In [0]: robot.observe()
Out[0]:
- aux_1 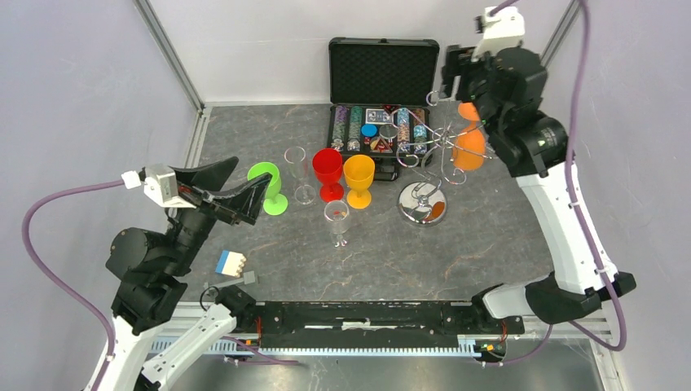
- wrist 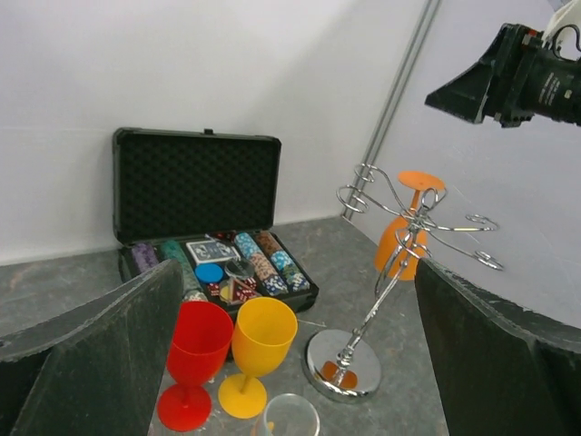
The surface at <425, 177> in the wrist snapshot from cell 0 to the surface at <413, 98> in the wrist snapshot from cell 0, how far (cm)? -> 46.1
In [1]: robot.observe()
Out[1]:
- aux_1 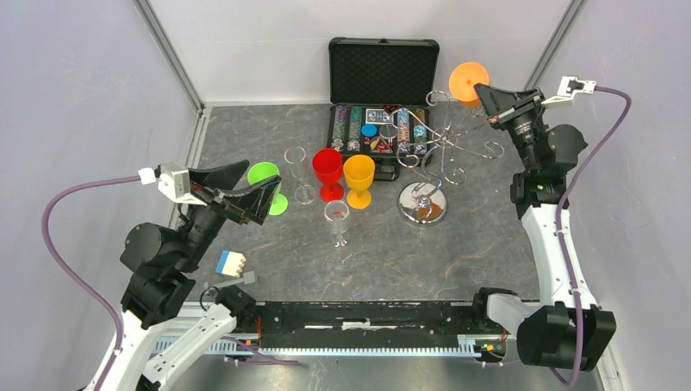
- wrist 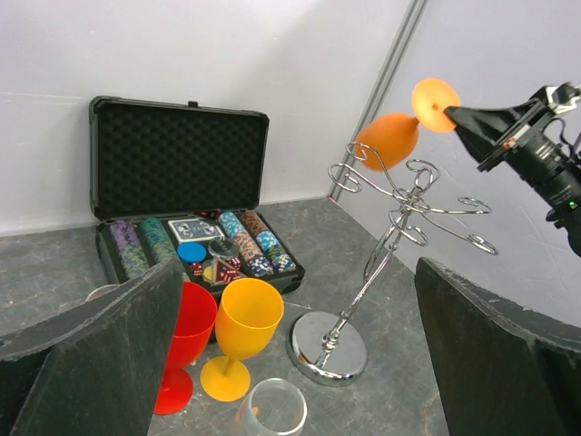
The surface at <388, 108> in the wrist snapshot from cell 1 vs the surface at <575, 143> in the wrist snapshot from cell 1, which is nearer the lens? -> surface at <575, 143> in the wrist snapshot from cell 1
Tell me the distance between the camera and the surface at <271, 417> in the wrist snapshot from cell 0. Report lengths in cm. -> 41.0
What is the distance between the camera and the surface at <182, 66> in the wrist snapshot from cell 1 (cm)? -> 71.0
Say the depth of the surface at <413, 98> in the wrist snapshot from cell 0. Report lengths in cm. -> 100.0
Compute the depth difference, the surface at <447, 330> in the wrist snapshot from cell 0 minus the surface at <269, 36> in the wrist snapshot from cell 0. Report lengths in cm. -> -65.1
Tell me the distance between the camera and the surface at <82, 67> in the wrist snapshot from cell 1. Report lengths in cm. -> 62.2
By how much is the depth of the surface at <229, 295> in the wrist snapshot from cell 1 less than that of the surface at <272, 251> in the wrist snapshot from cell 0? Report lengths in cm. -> 31.9
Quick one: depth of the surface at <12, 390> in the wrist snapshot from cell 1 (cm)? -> 6.2
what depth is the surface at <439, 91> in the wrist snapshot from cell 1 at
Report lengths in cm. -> 50.8
